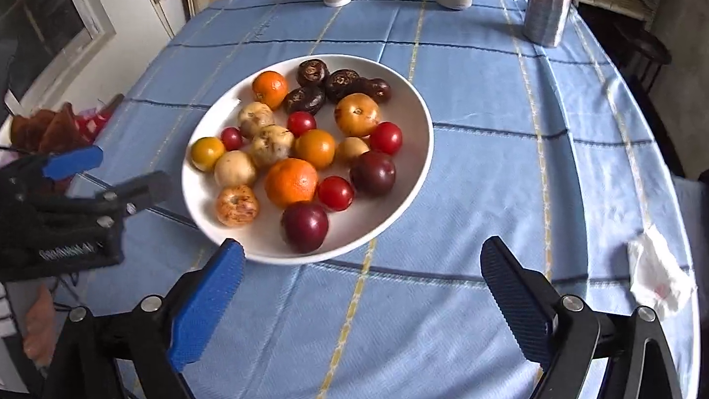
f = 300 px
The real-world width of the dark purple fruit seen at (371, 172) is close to 38 mm.
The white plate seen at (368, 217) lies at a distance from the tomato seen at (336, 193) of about 34 mm.
